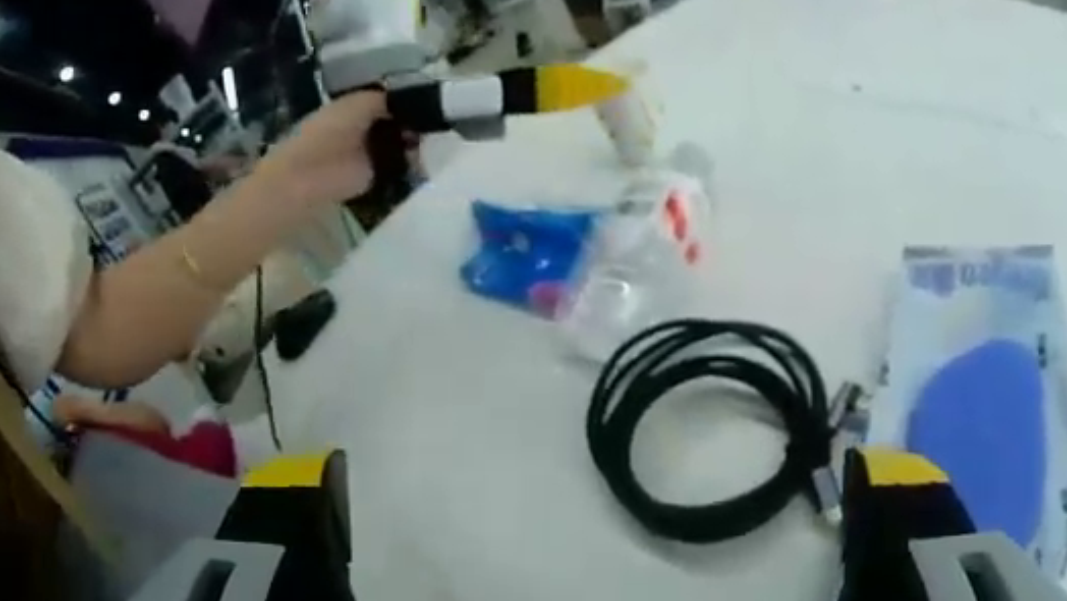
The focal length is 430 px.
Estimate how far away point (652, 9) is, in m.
2.488
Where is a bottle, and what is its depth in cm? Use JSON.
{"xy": [644, 255], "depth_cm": 23.3}
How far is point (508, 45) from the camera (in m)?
4.505
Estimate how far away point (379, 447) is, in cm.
25.9
